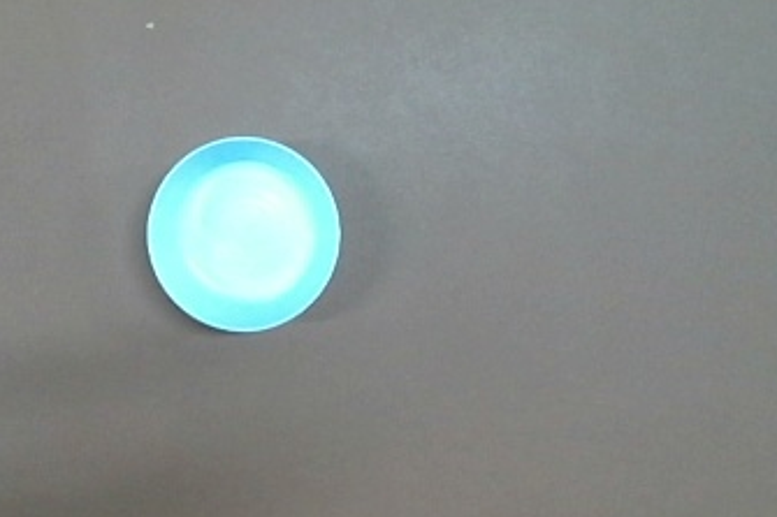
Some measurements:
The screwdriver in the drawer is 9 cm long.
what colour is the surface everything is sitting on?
The surface is grey.

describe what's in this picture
A light blue round bowl sits left of centre on a plain grey surface, with a tiny pale speck near the top left.

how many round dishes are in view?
There is one round dish.

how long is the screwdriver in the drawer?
9 cm

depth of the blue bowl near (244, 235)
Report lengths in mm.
599

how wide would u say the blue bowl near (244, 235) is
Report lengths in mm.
127

